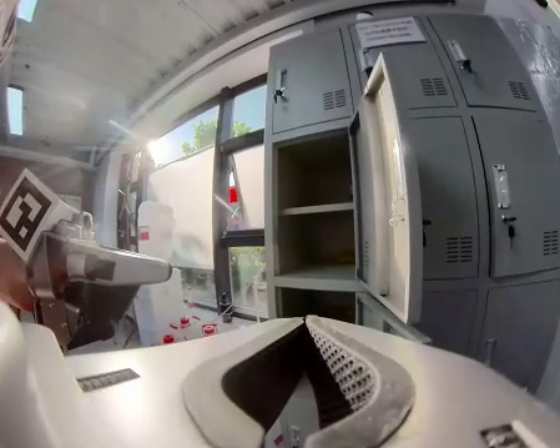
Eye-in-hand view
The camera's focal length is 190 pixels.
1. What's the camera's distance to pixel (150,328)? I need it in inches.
45.3
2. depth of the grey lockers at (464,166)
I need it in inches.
12.6
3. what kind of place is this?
Indoors, in a room with windows.
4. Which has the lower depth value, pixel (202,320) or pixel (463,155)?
pixel (463,155)
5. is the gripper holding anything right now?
No, nothing is visible between its jaws.
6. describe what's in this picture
A wide-angle wrist view shows gripper jaws at the bottom, a bank of grey metal lockers with one open showing empty shelves, sunlit windows behind, and another robotic device with a black-and-white marker on the left.
